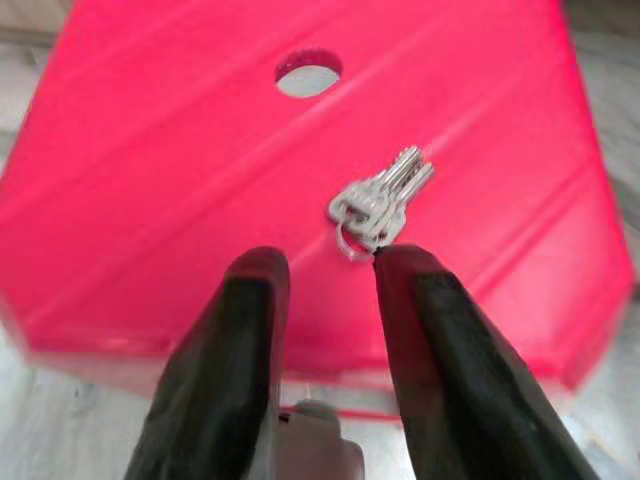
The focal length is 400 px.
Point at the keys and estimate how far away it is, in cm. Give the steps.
Position in the image: (378, 202)
Opposite edges: (336, 235), (432, 174)
Size in the image = sqrt((432 - 336)^2 + (235 - 174)^2) = 114 px
Physical size ≈ 4.7 cm
Depth = focal length * physical size / size in the image = 400 * 4.7 / 114 = 16.5 cm
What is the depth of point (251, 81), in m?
0.189
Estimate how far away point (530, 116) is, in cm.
17.8
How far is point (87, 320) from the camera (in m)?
0.148
